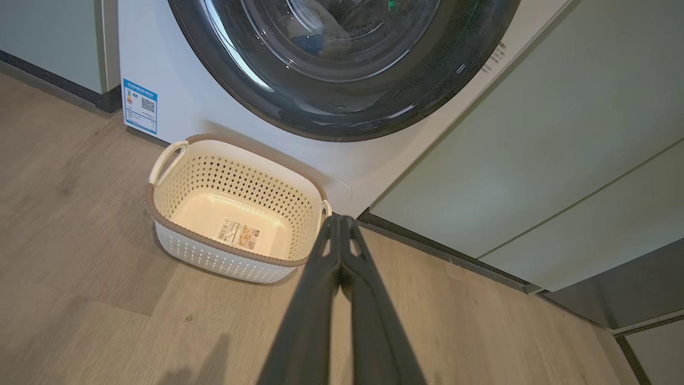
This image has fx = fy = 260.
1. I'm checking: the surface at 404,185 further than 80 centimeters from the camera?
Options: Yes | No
No
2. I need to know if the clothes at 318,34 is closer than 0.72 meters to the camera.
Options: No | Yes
Yes
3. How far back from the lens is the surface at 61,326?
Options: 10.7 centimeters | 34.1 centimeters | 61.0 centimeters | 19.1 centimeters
34.1 centimeters
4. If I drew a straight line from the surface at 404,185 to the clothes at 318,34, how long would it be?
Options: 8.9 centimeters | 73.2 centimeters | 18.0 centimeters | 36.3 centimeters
36.3 centimeters
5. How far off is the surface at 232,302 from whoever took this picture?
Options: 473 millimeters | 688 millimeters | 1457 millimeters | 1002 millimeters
473 millimeters
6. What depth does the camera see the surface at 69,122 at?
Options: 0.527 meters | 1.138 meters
0.527 meters
